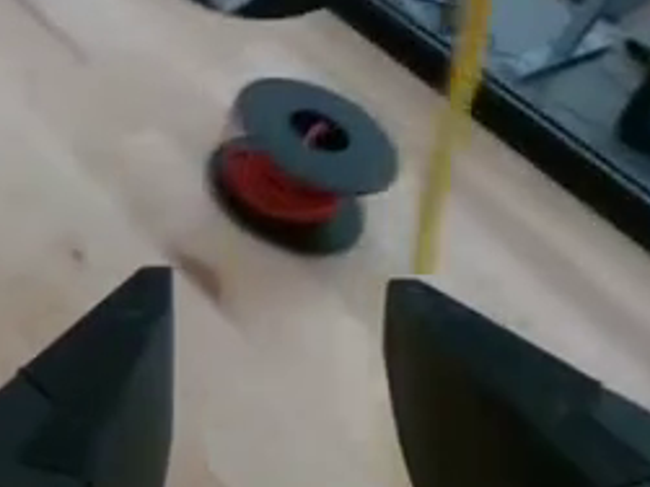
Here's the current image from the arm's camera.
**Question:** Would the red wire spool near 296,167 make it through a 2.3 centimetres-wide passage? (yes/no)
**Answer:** no

